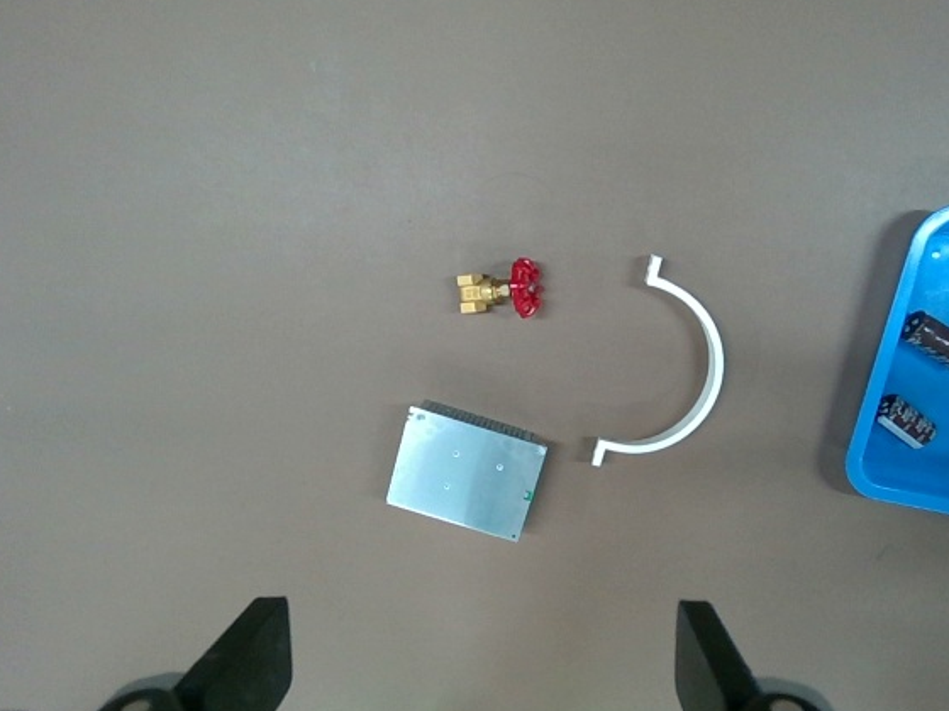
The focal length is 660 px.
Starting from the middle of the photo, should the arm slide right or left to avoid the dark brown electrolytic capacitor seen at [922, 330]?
left
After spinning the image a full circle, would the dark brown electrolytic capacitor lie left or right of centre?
right
